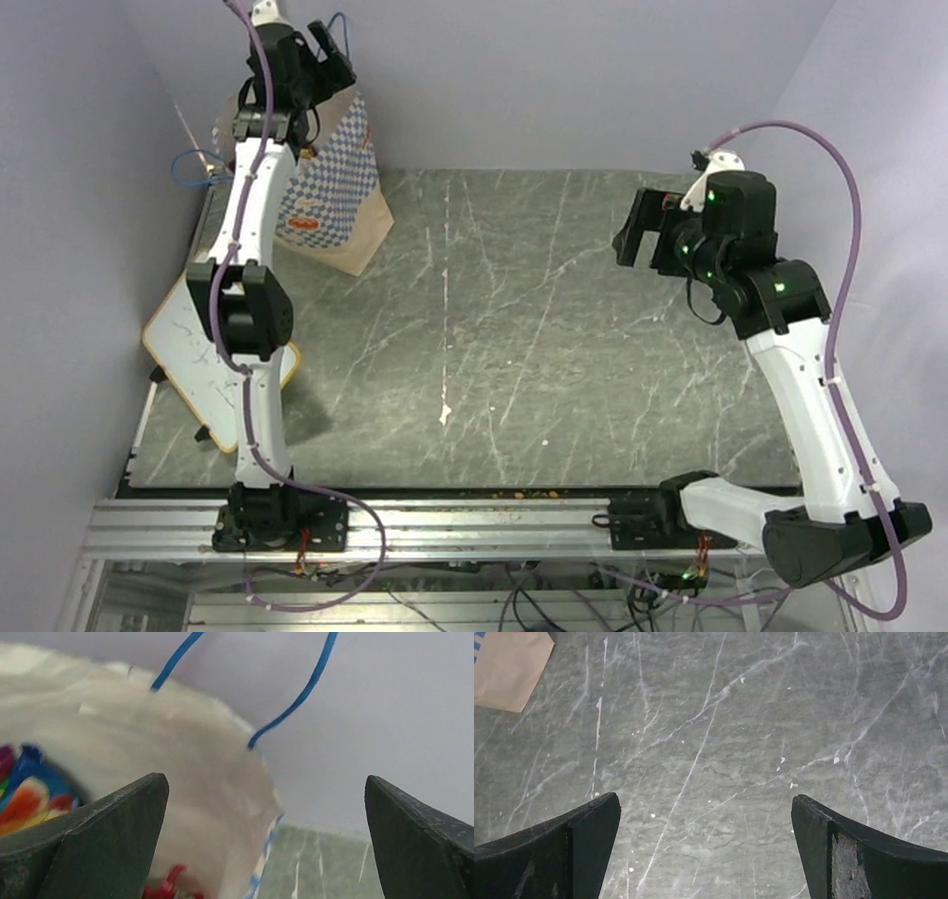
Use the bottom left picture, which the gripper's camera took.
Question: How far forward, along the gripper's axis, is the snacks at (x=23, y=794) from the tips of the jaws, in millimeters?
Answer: Around 54 mm

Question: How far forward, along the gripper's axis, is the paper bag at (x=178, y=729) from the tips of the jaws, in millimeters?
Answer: Around 91 mm

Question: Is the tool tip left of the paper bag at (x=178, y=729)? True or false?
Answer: False

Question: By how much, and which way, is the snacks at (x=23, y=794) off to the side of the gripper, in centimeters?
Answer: 18.6 cm left

